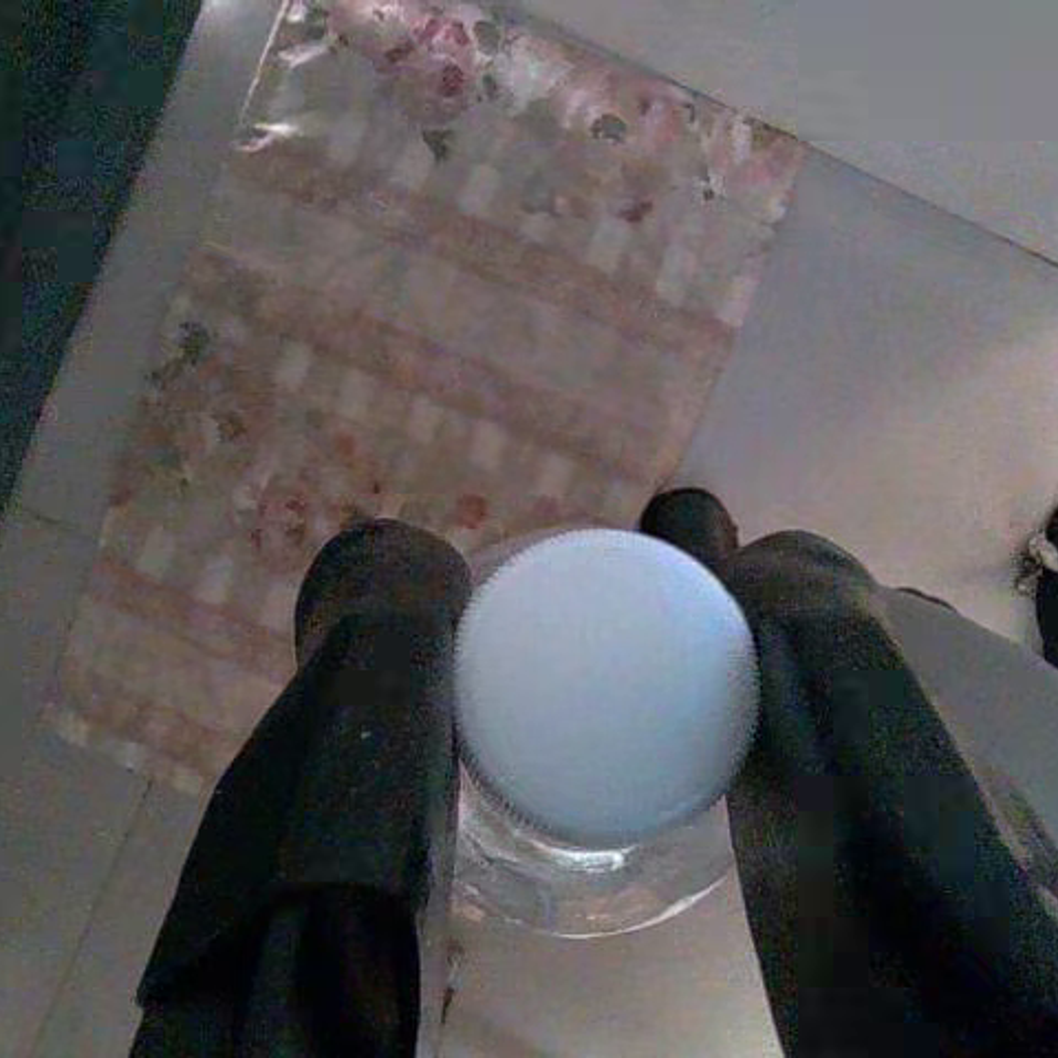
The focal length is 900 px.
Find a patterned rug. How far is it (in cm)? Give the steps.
Pixel: (463, 296)
Opposite edges: (164, 328), (635, 515)
Size in pixels = √((635 − 164)² + (515 − 328)²) = 507 px
True size ≈ 37.6 cm
Depth = focal length × true size ÷ size in pixels = 900 × 37.6 ÷ 507 = 66.7 cm
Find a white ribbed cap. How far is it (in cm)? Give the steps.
Pixel: (607, 651)
Opposite edges: (607, 530), (607, 845)
Size in pixels = 845 − 530 = 315 px
True size ≈ 2.8 cm
Depth = focal length × true size ÷ size in pixels = 900 × 2.8 ÷ 315 = 8.0 cm
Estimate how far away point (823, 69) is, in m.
0.501
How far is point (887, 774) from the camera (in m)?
0.062
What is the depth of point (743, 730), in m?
0.078
